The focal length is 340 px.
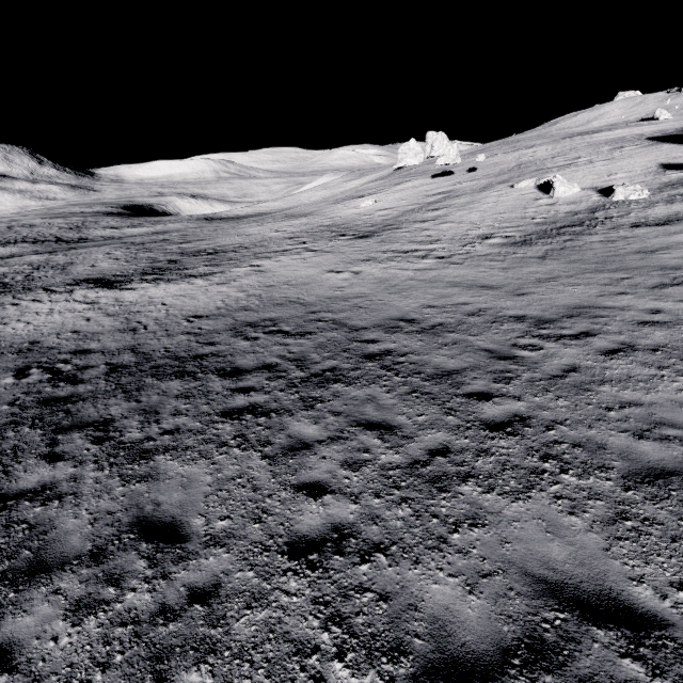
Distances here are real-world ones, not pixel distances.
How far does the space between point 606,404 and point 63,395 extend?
1360 centimetres

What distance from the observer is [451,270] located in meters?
16.5

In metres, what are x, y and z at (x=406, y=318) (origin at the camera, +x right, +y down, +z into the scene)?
(2.29, -0.81, 12.11)

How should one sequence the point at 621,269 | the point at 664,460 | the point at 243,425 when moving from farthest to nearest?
1. the point at 621,269
2. the point at 243,425
3. the point at 664,460

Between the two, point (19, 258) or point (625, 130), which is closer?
point (19, 258)

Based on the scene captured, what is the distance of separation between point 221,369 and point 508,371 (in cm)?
793

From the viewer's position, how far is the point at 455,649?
3.55m

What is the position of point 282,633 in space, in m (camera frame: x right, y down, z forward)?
(-0.67, 3.30, 3.87)

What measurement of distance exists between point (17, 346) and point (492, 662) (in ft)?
61.6

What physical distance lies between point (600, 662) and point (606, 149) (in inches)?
1673

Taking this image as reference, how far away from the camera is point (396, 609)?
3.95 meters

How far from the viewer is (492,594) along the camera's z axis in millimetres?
3973

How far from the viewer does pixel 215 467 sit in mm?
6465

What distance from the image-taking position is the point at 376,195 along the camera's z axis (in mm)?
45781

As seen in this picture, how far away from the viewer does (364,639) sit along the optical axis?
3721 millimetres

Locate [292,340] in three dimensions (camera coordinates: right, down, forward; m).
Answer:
(-1.66, -0.02, 11.68)

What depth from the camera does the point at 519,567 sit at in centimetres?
421

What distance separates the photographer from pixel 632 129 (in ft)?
142

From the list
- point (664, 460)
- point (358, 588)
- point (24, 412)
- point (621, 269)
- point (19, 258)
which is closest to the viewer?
point (358, 588)

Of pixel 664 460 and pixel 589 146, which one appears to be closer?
pixel 664 460

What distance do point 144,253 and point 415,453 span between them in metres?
39.3

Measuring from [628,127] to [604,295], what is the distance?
5600 cm

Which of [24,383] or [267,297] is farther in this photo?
[267,297]
